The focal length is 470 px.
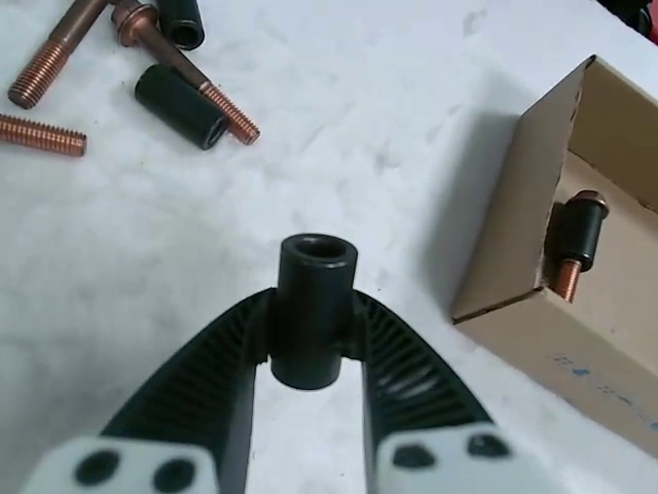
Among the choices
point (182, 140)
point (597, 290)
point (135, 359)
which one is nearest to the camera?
point (135, 359)

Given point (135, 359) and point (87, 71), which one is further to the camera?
point (87, 71)

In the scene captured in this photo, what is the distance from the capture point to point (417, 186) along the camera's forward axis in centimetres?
22.1

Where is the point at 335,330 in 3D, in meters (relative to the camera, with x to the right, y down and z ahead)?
(0.003, 0.023, 0.117)

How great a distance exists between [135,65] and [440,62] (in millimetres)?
164

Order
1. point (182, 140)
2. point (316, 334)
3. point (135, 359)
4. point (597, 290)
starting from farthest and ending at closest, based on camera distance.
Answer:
1. point (597, 290)
2. point (182, 140)
3. point (135, 359)
4. point (316, 334)

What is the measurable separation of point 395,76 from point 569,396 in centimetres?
17.4

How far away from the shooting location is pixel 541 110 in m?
0.241

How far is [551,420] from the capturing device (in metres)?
0.190

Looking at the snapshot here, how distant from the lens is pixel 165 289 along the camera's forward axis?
0.164m

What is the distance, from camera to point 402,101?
0.244 meters

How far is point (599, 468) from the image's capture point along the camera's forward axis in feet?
0.613

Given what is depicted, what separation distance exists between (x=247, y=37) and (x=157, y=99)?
0.072 m

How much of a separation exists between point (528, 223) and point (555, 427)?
0.083 metres

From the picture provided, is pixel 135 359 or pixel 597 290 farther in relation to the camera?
pixel 597 290

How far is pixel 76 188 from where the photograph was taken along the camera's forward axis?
0.171 m

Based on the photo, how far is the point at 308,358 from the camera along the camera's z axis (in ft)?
0.387

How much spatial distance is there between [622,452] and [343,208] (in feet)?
0.506

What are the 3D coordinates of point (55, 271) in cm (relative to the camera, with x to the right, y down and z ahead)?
(-9.0, 1.1, 15.6)

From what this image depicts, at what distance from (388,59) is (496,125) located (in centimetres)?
6.9

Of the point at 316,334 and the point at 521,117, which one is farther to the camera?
the point at 521,117

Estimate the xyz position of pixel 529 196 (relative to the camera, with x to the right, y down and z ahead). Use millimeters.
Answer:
(86, -18, 197)

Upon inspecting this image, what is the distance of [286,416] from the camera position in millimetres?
159
